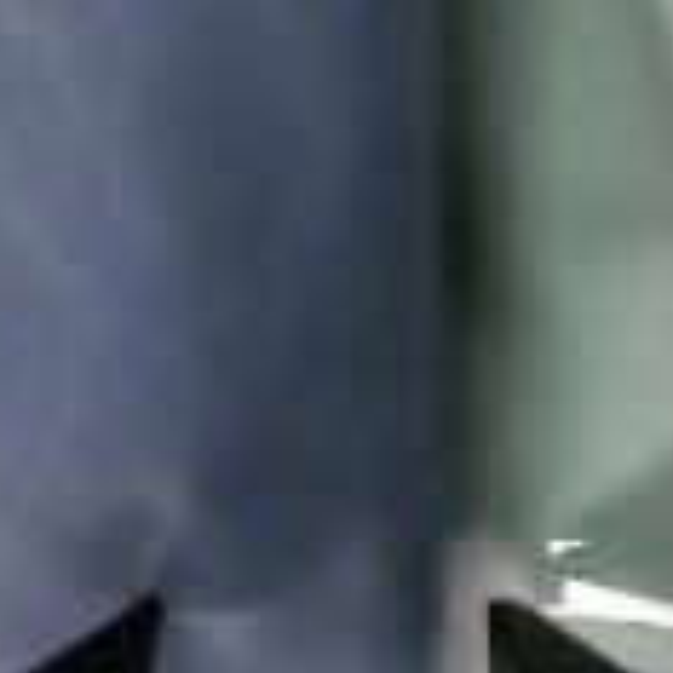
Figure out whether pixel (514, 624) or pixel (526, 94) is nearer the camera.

pixel (526, 94)

